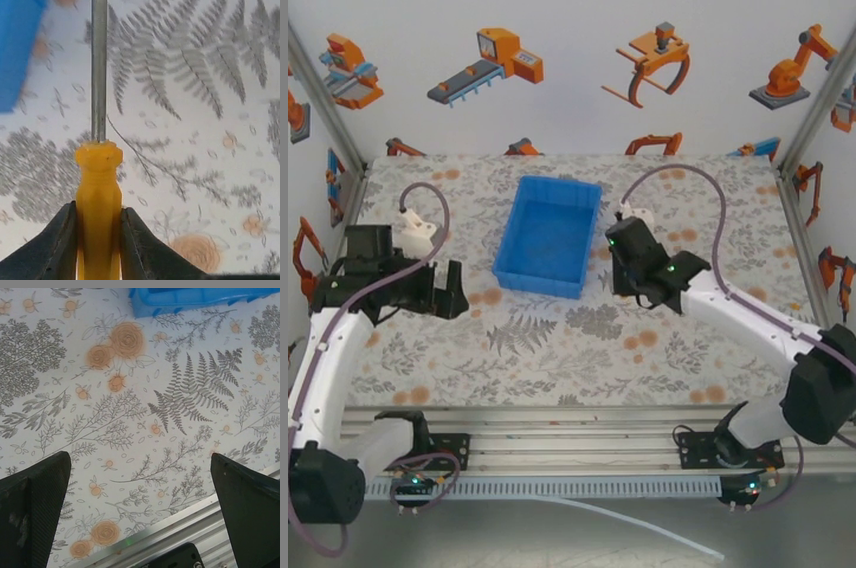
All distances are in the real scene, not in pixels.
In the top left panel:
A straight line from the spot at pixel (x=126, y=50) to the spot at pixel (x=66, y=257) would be 196mm long.
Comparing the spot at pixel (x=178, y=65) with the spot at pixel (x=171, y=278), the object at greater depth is the spot at pixel (x=178, y=65).
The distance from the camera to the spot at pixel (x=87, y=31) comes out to 269mm.
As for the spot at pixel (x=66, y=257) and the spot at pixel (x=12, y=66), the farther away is the spot at pixel (x=12, y=66).
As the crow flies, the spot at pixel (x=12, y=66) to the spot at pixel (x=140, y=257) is 178mm.
